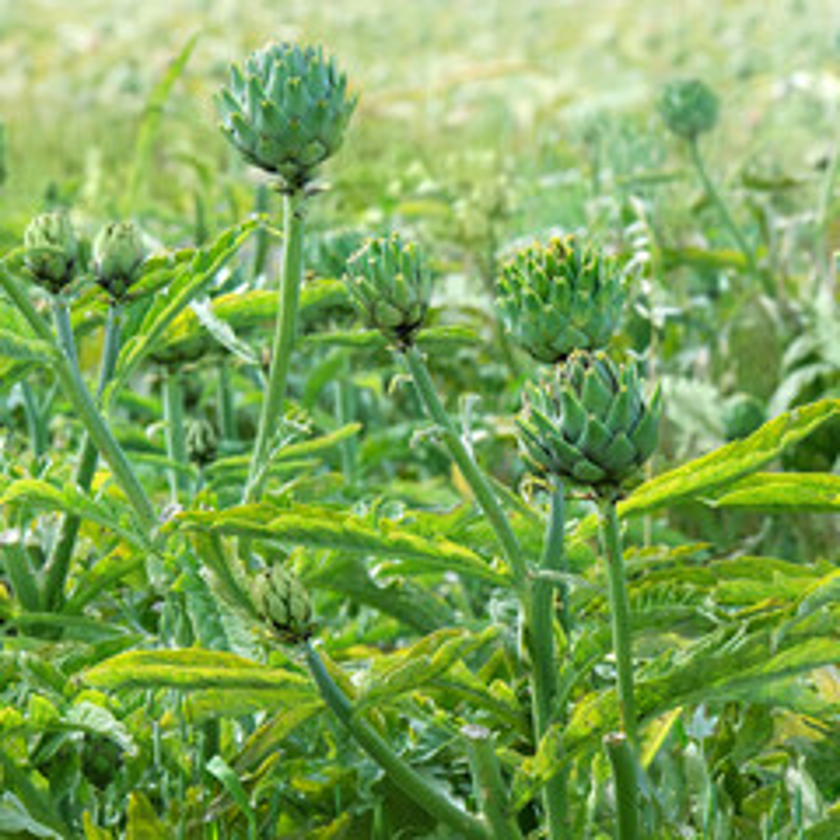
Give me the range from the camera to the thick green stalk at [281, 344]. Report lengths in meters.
1.765 meters
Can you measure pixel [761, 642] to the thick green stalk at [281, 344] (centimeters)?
40.3 centimeters
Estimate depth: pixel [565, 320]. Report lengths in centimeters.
164.5 centimeters
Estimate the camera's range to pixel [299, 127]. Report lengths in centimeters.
169.6 centimeters
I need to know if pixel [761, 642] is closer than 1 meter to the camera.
no
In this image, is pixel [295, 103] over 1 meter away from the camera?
yes
